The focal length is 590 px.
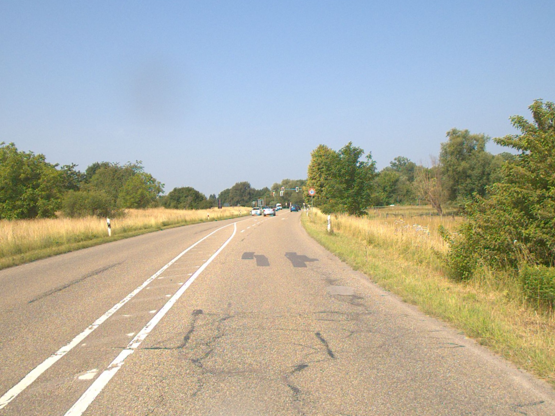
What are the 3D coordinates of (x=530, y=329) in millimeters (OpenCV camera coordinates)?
(3203, 1470, 7616)

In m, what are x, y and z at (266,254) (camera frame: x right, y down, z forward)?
(-0.34, 1.42, 18.66)

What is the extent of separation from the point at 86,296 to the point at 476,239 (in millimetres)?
7956

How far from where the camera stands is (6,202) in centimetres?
5408

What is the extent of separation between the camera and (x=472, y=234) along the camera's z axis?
40.9 ft

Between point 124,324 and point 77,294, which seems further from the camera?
point 77,294

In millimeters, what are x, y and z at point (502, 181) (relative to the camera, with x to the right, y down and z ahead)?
(4120, -461, 10978)

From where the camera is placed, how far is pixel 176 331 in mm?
7208

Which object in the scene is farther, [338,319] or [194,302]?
[194,302]

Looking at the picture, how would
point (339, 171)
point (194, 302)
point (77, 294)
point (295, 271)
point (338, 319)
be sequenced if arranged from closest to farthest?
point (338, 319) → point (194, 302) → point (77, 294) → point (295, 271) → point (339, 171)

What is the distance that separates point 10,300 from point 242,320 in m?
4.06

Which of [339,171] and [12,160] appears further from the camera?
[12,160]

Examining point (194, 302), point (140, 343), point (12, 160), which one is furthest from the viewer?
point (12, 160)

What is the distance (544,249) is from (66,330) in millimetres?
8406

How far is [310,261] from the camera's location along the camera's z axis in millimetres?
16863

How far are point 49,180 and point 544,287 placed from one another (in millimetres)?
51195

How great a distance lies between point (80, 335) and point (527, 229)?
25.6ft

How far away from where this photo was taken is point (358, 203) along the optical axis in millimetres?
48584

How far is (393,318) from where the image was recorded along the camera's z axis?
8.45 metres

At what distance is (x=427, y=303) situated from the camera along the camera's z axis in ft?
30.2

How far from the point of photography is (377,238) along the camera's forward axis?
24.2m

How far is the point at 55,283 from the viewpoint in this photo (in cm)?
1144

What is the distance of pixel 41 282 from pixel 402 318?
23.8ft
